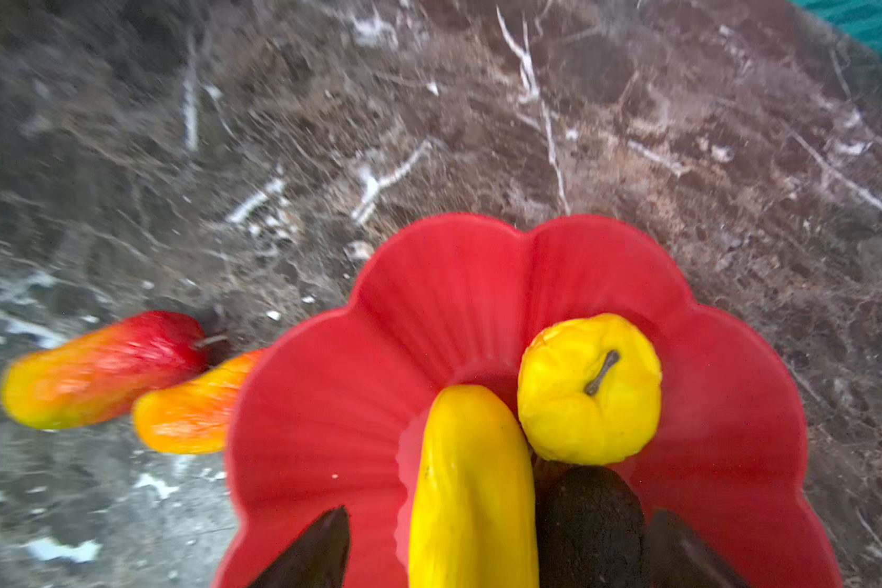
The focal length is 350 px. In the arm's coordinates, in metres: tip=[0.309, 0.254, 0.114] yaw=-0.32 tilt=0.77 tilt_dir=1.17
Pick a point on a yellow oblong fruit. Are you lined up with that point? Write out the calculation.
Yellow oblong fruit: pixel (470, 508)
Going straight down, the gripper lands at: (483, 506)
Error right in the picture ≈ -0.004 m
Error up in the picture ≈ 0.000 m
Picture right, in the arm's axes = (cos(yaw), sin(yaw)) = (cos(-0.32), sin(-0.32)) = (0.949, -0.315)
Picture up, in the arm's axes = (-sin(yaw), cos(yaw)) = (0.315, 0.949)
Move = error right × picture right + error up × picture up = -0.004 × (0.949, -0.315) + 0.000 × (0.315, 0.949) = (-0.004, 0.001) m
New position = tip + move = (0.309, 0.254) + (-0.004, 0.001) = (0.305, 0.255) m
Length of the move = √((-0.004)² + 0.001²) = 0.004 m
Lined up (within 0.02 m)? 0.004 < 0.02, so yes
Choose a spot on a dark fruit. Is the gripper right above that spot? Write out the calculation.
Dark fruit: pixel (593, 546)
Going straight down, the gripper lands at: (483, 506)
Error right in the picture ≈ 0.046 m
Error up in the picture ≈ -0.017 m
Picture right, in the arm's axes = (cos(yaw), sin(yaw)) = (cos(-0.32), sin(-0.32)) = (0.949, -0.315)
Picture up, in the arm's axes = (-sin(yaw), cos(yaw)) = (0.315, 0.949)
Move = error right × picture right + error up × picture up = 0.046 × (0.949, -0.315) + (-0.017) × (0.315, 0.949) = (0.038, -0.031) m
New position = tip + move = (0.309, 0.254) + (0.038, -0.031) = (0.347, 0.223) m
Length of the move = √(0.038² + (-0.031)²) = 0.049 m
Lined up (within 0.02 m)? 0.049 ≥ 0.02, so no
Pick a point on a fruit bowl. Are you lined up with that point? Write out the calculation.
Fruit bowl: pixel (321, 415)
Going straight down, the gripper lands at: (483, 506)
Error right in the picture ≈ -0.071 m
Error up in the picture ≈ 0.031 m
Picture right, in the arm's axes = (cos(yaw), sin(yaw)) = (cos(-0.32), sin(-0.32)) = (0.949, -0.315)
Picture up, in the arm's axes = (-sin(yaw), cos(yaw)) = (0.315, 0.949)
Move = error right × picture right + error up × picture up = -0.071 × (0.949, -0.315) + 0.031 × (0.315, 0.949) = (-0.058, 0.052) m
New position = tip + move = (0.309, 0.254) + (-0.058, 0.052) = (0.251, 0.306) m
Length of the move = √((-0.058)² + 0.052²) = 0.078 m
Lined up (within 0.02 m)? 0.078 ≥ 0.02, so no
